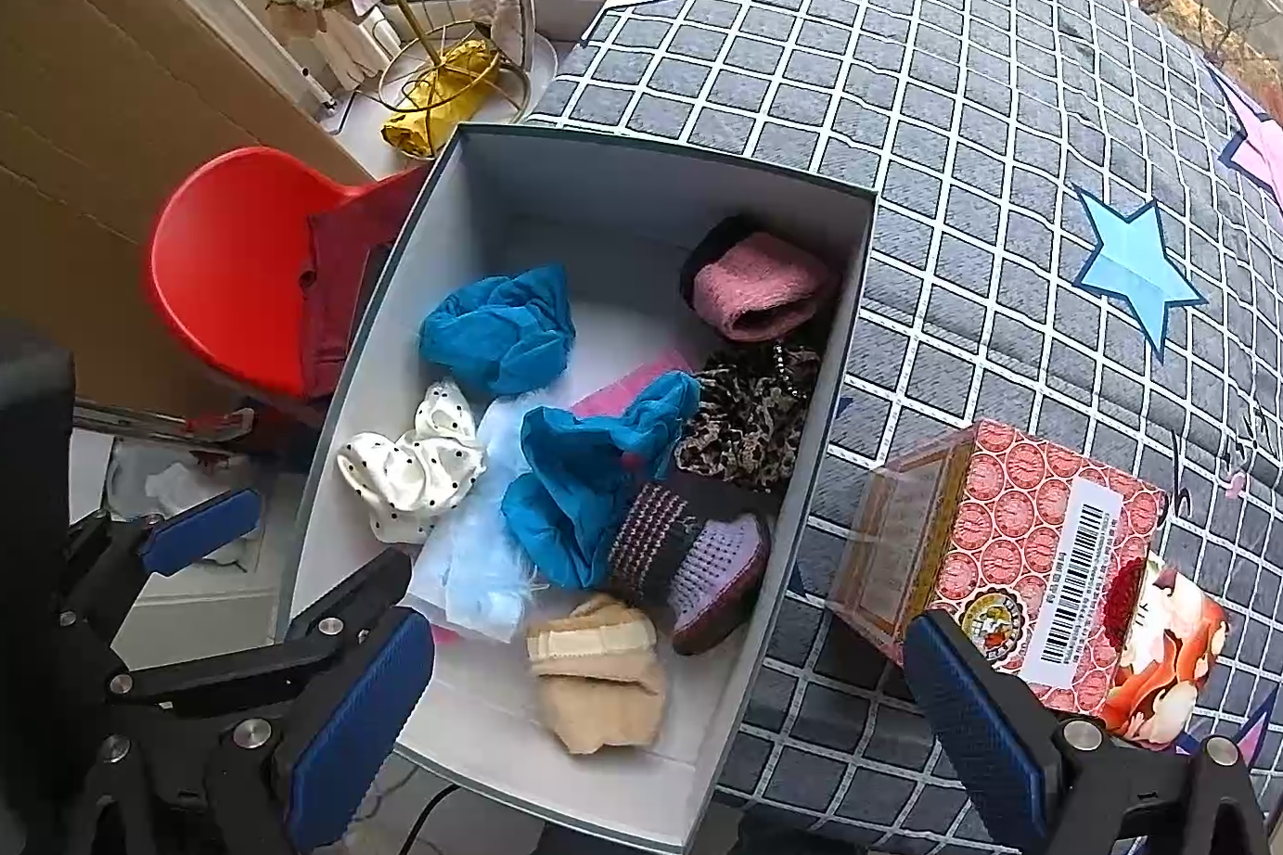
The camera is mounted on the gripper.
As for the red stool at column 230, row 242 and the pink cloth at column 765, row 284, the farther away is the red stool.
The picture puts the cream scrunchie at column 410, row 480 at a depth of 0.229 meters.
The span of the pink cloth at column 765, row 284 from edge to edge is 0.050 meters.
